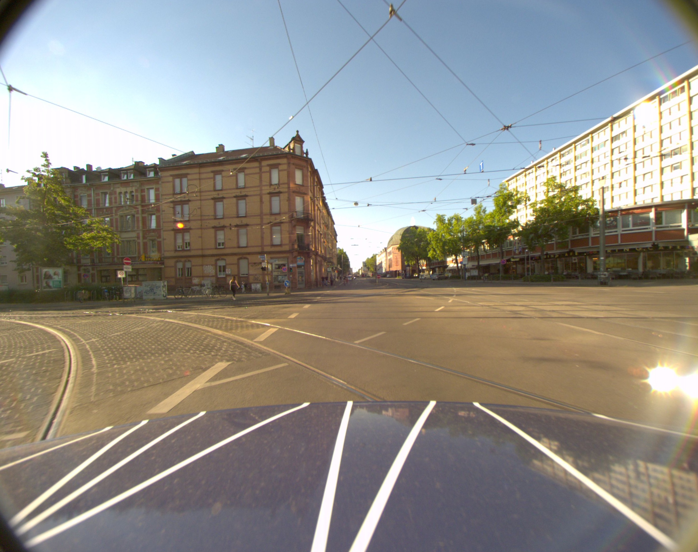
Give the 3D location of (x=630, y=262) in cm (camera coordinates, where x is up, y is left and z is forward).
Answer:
(175, -3093, 2703)

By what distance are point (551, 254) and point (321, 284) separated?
35338 millimetres

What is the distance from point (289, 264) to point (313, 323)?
22.7 metres

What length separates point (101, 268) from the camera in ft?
112

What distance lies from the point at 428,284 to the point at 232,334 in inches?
422

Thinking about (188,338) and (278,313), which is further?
(278,313)

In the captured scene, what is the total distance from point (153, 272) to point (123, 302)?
16.5 m

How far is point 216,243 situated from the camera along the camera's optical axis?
31.7 meters

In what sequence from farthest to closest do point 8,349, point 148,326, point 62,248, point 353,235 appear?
point 353,235 → point 62,248 → point 148,326 → point 8,349

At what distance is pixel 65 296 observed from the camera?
67.7 feet

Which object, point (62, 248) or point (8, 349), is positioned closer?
point (8, 349)

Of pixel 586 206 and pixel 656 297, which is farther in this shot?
pixel 586 206

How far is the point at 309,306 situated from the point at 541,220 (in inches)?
1290

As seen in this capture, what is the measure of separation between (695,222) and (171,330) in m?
38.5

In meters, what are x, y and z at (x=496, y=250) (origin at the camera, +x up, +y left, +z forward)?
(5.12, -26.55, 44.46)

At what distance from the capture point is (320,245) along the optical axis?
124 feet

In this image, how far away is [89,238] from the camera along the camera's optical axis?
91.1ft

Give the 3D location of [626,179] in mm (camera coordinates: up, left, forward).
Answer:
(22540, -62959, 55942)

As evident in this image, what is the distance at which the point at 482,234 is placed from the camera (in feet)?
176

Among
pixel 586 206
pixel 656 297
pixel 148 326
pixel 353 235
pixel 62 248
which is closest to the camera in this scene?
pixel 656 297

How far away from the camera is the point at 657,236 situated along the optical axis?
2715cm

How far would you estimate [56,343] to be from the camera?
6.65 m

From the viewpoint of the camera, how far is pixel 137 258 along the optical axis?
33198 mm
